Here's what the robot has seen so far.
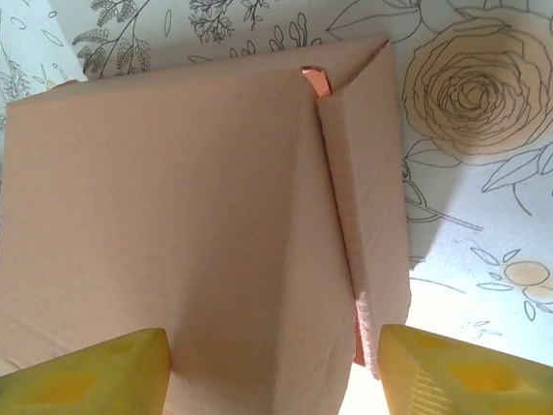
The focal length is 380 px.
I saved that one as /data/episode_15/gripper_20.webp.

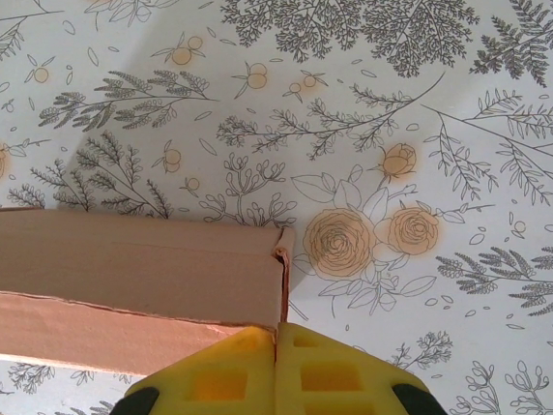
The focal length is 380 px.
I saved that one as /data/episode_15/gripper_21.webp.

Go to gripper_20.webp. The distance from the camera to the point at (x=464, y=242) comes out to 131 mm.
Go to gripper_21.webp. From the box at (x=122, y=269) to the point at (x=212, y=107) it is 126 mm.
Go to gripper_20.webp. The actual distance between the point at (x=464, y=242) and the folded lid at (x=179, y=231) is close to 97 mm.
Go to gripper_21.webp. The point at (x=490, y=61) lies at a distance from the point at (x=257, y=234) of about 160 mm.
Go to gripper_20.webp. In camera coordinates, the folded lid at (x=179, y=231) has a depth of 95 mm.
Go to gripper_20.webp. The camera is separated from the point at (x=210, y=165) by 88 mm.
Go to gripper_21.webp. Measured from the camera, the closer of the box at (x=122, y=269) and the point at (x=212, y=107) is the box at (x=122, y=269).
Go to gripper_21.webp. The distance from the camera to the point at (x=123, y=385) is 221 mm.
